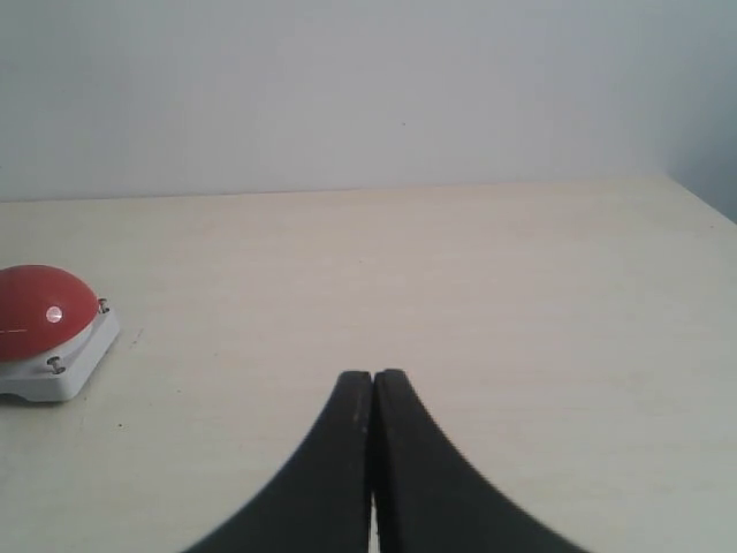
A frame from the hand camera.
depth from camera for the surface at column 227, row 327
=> The depth is 45.3 cm.
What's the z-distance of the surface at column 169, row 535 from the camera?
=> The depth is 29.8 cm.
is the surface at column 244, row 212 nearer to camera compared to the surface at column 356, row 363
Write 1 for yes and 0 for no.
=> 0
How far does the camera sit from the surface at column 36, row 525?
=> Looks like 30.2 cm.
